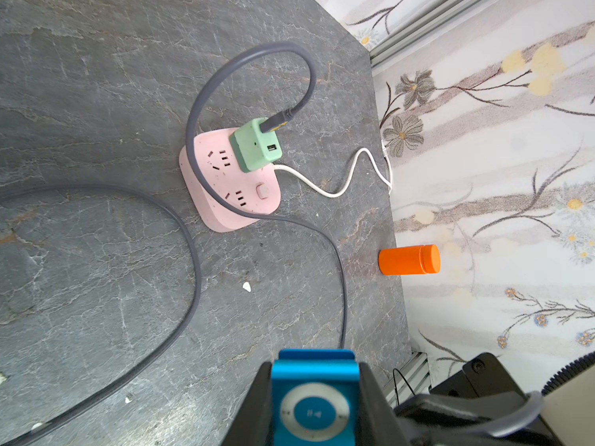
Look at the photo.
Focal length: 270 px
Q: Set the gripper width for the green adapter: how wide is it?
A: Approx. 1.9 inches.
